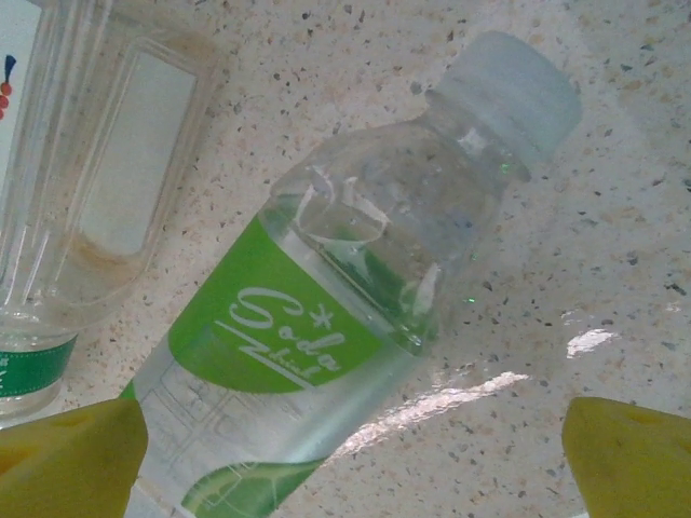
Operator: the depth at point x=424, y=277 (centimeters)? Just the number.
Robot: 9.1
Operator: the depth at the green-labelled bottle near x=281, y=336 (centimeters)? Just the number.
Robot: 9.4
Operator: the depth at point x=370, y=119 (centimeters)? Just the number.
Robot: 13.8
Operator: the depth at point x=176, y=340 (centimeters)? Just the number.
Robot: 10.4
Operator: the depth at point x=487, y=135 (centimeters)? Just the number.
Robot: 9.2
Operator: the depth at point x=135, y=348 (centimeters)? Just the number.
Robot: 17.4
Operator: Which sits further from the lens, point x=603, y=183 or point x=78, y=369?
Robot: point x=78, y=369
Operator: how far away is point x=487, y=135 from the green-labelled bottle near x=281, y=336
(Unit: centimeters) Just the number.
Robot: 6.3
